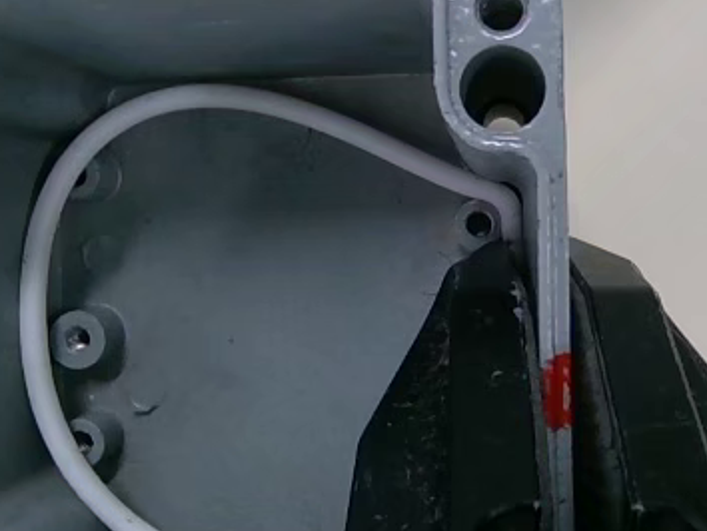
- Distance of the surface at column 292, row 424 from the lens?
- 11.7 cm
- Range to the small grey cast-metal square box at column 190, row 324?
- 11.9 cm
- How far away from the viewer does the surface at column 548, row 364 sit?
- 6.8 cm
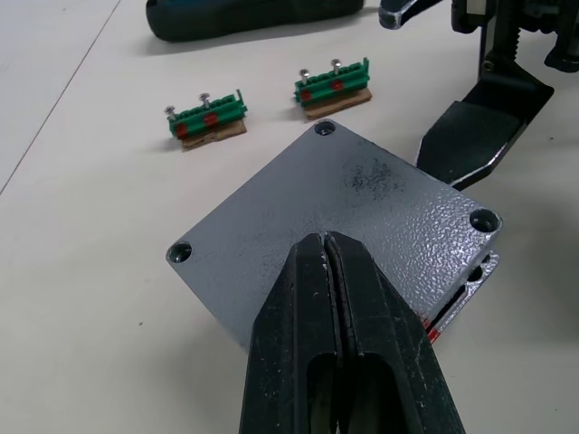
- Distance of the lid at column 361, row 203 from the lens?
- 11.5 cm
- Range to the surface at column 372, row 310?
- 6.5 cm
- How far away from the viewer does the surface at column 226, row 239 sit?
- 11.7 cm
